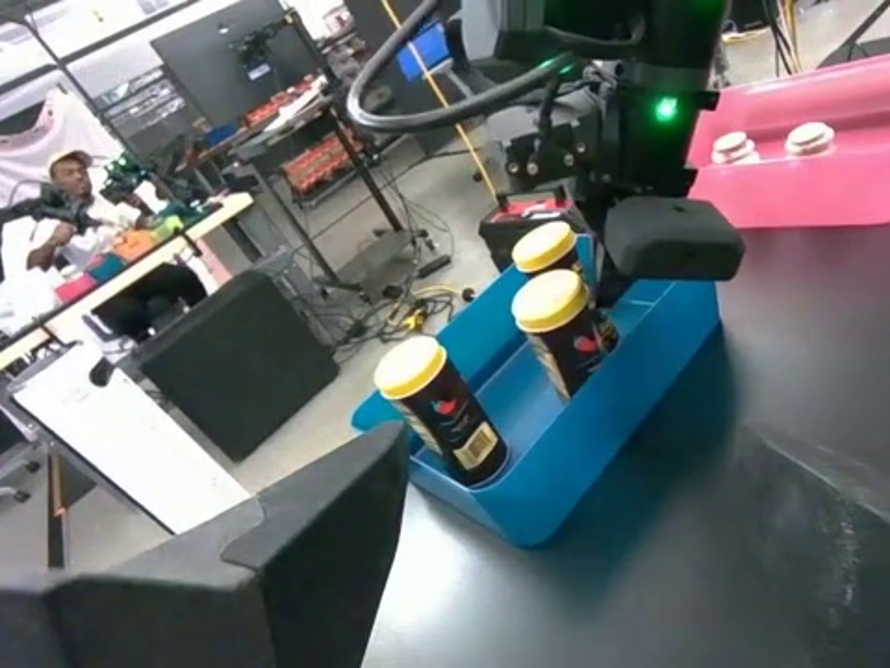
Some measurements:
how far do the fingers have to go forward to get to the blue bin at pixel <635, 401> about 26.8 centimetres
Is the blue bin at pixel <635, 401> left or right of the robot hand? right
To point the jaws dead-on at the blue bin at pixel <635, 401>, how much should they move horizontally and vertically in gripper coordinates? right 6.6 centimetres, down 12.1 centimetres
